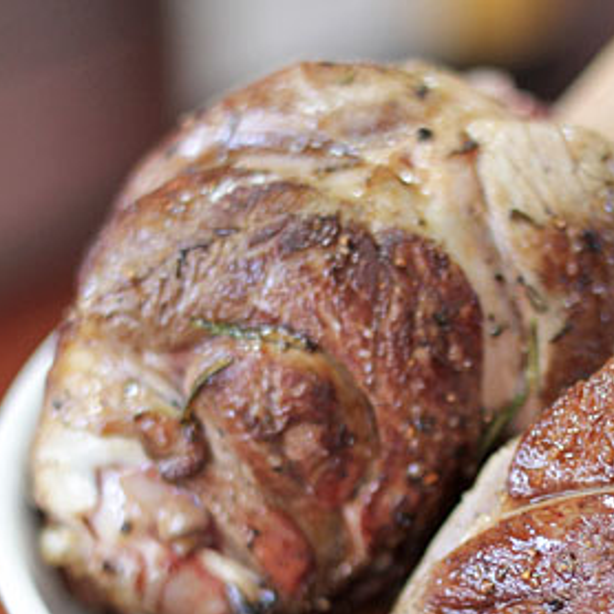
Seen from the camera, the browned lamb meat located at (319, 343) lies at a depth of 0.40 m.
The distance from the camera to point (149, 263) is 0.41 m.
The depth of point (339, 445) is 0.40 m.
Point (334, 361) is at a depth of 0.40 m.
The distance from the camera to point (268, 191) comes out to 0.40 m.
